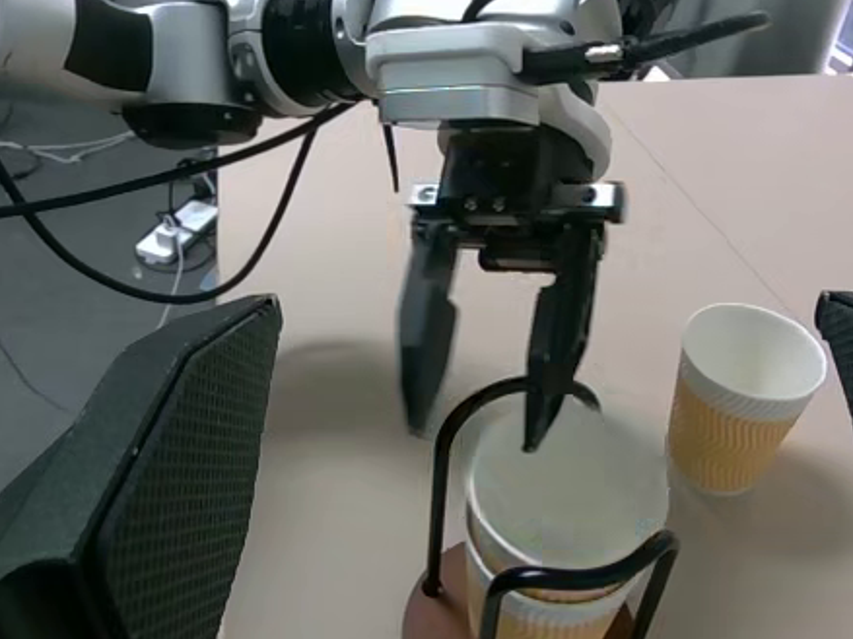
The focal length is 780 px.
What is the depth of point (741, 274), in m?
0.584
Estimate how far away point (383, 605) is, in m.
0.351
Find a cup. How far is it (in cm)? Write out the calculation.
Pixel: (754, 366)
Opposite edges: (679, 470), (780, 315)
Size in pixels = √((780 - 679)² + (470 - 315)²) = 185 px
Actual size ≈ 10.0 cm
Depth = focal length · actual size / size in pixels = 780 · 10.0 / 185 = 42.2 cm
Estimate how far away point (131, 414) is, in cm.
6.9
